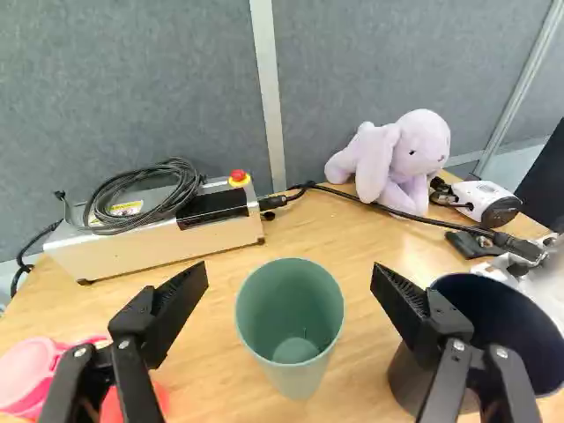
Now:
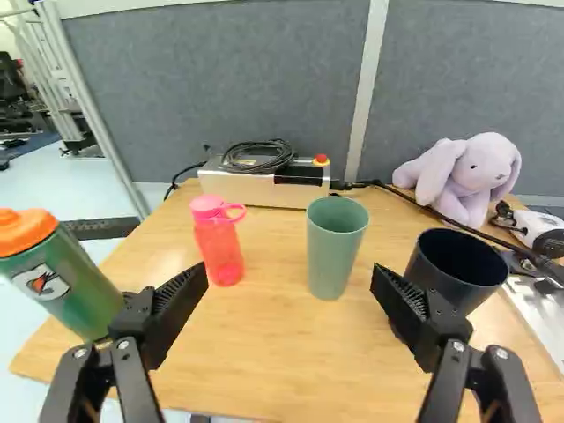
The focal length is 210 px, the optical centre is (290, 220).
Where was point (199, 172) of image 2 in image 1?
[48, 246]
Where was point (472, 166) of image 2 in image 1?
[411, 152]
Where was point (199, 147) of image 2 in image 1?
[48, 197]
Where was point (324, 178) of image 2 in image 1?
[250, 204]
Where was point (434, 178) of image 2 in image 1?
[374, 172]
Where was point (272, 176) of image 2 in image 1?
[174, 221]
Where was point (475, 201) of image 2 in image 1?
[416, 185]
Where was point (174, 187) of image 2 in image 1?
[24, 269]
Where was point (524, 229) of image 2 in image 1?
[469, 204]
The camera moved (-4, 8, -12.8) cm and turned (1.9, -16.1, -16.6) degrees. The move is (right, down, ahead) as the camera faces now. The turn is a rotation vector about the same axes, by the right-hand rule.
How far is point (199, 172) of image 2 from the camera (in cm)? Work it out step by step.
Same point in image 1: (48, 246)
Lens distortion: too large to triangulate
Depth by eye ≈ 52.2 cm
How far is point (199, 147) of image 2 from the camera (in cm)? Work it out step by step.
Same point in image 1: (48, 197)
Lens distortion: too large to triangulate
Depth by eye ≈ 68.1 cm
